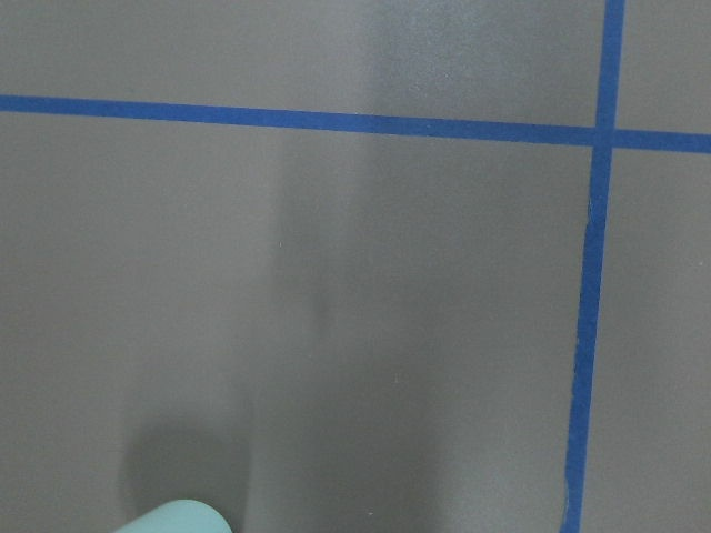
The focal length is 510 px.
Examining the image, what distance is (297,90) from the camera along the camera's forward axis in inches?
11.57

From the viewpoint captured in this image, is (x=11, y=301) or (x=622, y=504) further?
(x=11, y=301)

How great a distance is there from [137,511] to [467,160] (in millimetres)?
276

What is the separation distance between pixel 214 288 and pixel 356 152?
0.112m

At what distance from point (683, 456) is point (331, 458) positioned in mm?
186

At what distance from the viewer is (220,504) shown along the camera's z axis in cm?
29.2

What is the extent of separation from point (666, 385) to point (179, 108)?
31.0cm

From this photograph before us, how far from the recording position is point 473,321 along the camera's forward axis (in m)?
0.280

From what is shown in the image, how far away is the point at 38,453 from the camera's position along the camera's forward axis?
305mm

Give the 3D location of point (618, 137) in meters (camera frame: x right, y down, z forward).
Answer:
(0.140, -0.068, 0.274)

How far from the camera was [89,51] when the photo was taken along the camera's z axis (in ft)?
1.014

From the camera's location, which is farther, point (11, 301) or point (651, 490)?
point (11, 301)

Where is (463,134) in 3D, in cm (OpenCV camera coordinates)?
(6.0, -7.2, 28.3)

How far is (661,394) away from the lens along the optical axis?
0.879 ft

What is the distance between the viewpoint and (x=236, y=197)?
297mm

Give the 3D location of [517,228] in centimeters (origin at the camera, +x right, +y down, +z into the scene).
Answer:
(8.8, -2.0, 27.8)

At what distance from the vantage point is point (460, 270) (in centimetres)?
28.1

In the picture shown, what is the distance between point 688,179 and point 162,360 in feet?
1.004

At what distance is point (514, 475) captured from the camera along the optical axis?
0.275 m

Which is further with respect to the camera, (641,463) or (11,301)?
(11,301)

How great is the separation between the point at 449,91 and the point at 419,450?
199 millimetres
